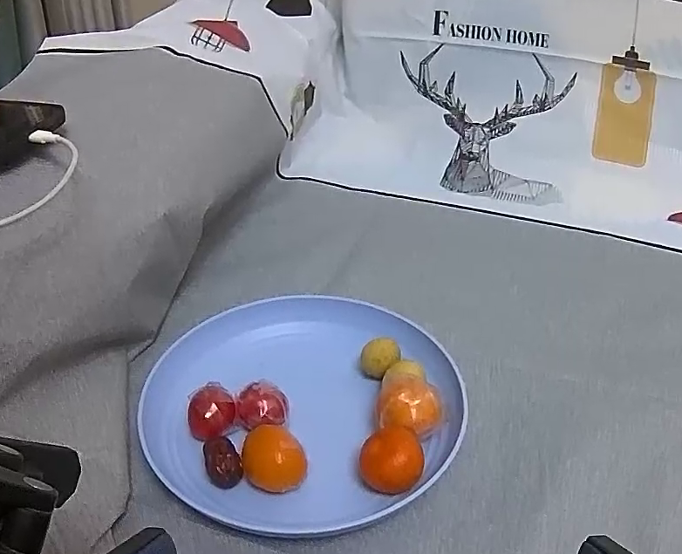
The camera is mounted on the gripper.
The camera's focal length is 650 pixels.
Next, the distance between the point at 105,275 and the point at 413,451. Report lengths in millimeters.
About 222 millimeters.
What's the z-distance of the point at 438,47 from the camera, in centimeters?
About 70.3 centimeters.
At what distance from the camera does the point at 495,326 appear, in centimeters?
About 48.0 centimeters.
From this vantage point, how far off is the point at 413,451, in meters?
About 0.345 meters.
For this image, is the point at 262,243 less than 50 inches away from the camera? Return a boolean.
True
